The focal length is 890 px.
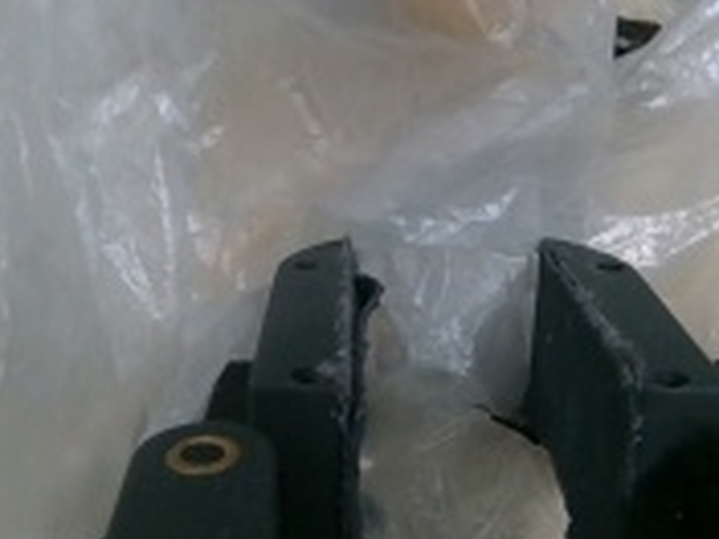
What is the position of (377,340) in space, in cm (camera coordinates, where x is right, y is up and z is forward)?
(0.2, -0.8, 9.4)

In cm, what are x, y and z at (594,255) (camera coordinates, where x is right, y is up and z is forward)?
(2.5, 0.2, 9.5)

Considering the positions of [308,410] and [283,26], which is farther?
[283,26]

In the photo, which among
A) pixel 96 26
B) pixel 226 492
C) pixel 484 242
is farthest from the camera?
pixel 96 26

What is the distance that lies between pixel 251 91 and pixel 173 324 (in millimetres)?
31

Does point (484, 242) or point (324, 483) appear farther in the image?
point (484, 242)

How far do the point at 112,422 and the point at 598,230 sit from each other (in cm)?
5.9

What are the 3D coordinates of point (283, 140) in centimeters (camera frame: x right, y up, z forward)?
(-0.9, 1.6, 10.8)

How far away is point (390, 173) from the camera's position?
103mm

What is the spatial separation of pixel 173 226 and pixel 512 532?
2.04 inches

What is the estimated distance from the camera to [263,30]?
0.370ft

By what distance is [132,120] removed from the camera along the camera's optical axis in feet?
0.374

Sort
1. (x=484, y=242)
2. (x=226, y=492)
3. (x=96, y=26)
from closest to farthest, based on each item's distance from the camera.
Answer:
1. (x=226, y=492)
2. (x=484, y=242)
3. (x=96, y=26)

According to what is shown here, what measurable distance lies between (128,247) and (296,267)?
0.025 metres

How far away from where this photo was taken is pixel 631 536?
2.93 inches

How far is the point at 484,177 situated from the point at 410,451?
0.033 meters

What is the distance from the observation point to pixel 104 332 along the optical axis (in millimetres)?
103

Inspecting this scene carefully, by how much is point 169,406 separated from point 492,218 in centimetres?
4.2

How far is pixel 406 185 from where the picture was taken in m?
0.102

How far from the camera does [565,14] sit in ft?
0.365

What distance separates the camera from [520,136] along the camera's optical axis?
10.4 cm

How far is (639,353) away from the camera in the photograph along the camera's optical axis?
0.249ft

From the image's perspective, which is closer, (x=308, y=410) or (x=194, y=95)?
(x=308, y=410)
